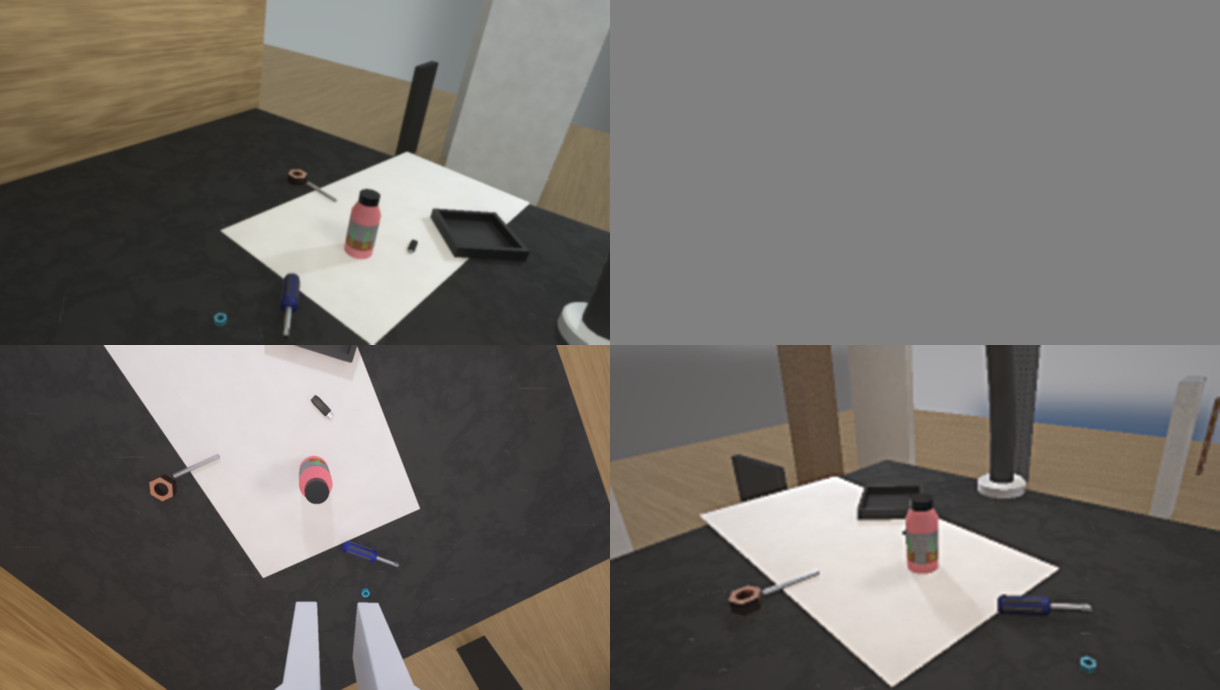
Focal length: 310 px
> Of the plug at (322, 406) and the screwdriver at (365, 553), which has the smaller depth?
Checking the plug at (322, 406) against the screwdriver at (365, 553), the one with less depth is the plug.
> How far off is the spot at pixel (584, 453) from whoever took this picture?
The range from the camera to the spot at pixel (584, 453) is 459 millimeters.
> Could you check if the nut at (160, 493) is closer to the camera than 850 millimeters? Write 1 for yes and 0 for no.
1
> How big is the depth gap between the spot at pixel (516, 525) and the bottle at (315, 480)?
The depth gap between the bottle at (315, 480) and the farther spot at pixel (516, 525) is 134 millimeters.
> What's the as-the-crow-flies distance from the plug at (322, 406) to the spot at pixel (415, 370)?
From the plug at (322, 406) to the spot at pixel (415, 370) it is 131 millimeters.
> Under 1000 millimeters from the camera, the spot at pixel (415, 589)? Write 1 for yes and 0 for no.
1
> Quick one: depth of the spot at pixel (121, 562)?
The range from the camera to the spot at pixel (121, 562) is 526 millimeters.
